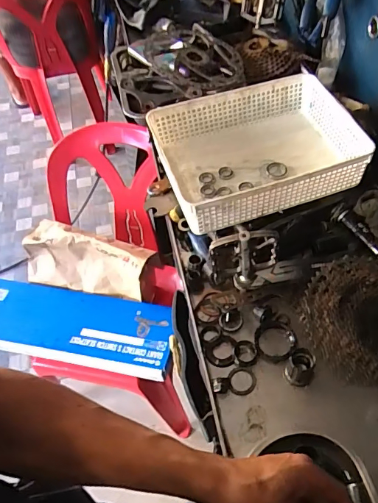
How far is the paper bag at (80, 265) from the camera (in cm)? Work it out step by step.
Edges: (22, 246), (147, 269)
True size ~ 32.2 cm
Size in the image = sqrt((147 - 22)**2 + (269 - 246)**2) = 127 px
Focal length ~ 420 px
Depth = focal length * true size / size in the image = 420 * 32.2 / 127 = 106.5 cm
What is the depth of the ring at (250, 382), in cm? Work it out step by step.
Edges: (227, 381), (257, 381)
True size ~ 4.1 cm
Size in the image = 257 - 227 = 30 px
Depth = focal length * true size / size in the image = 420 * 4.1 / 30 = 57.4 cm
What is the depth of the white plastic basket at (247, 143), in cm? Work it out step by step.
Edges: (169, 182), (358, 124)
True size ~ 35.4 cm
Size in the image = sqrt((358 - 169)**2 + (182 - 124)**2) = 198 px
Depth = focal length * true size / size in the image = 420 * 35.4 / 198 = 75.1 cm
